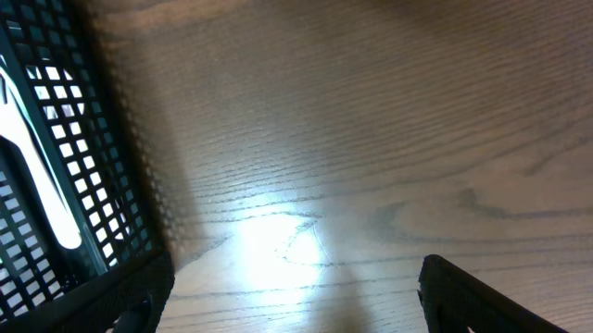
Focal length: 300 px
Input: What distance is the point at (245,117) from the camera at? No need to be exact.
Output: Approximately 10 in
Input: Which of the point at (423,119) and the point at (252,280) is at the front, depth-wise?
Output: The point at (423,119)
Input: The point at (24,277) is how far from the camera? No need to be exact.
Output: Approximately 10 in
